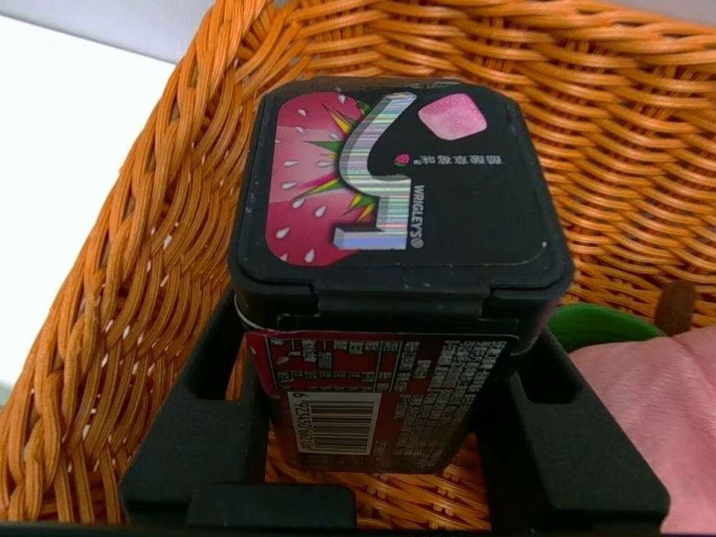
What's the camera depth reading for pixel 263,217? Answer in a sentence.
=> I'd say 7.7 cm.
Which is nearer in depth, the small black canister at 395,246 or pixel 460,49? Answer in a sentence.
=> That's the small black canister at 395,246.
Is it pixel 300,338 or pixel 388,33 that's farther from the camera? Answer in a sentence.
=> That would be pixel 388,33.
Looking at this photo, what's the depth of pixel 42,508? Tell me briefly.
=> Around 9.1 cm.
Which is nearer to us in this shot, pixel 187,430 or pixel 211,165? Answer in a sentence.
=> Pixel 187,430 is closest.
